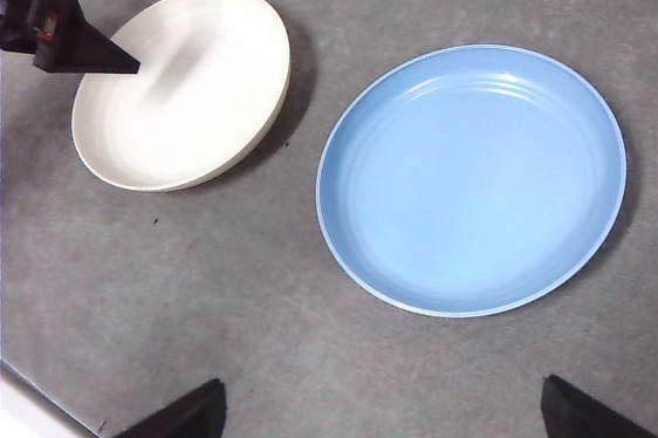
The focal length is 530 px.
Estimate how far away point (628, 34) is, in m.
0.379
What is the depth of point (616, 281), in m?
0.323
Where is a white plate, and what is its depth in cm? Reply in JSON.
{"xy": [187, 87], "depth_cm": 45.4}
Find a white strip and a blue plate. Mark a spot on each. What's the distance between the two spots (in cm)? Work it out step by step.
White strip: at (36, 426), depth: about 38.2 cm
Blue plate: at (471, 179), depth: about 36.5 cm
Gap in the image plane: about 35.7 cm
Depth gap = 38.2 - 36.5 = 1.7 cm
Total distance = sqrt(gap in the image plane^2 + depth gap^2) = sqrt(35.7^2 + 1.7^2) = 35.7 cm
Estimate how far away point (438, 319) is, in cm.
34.1
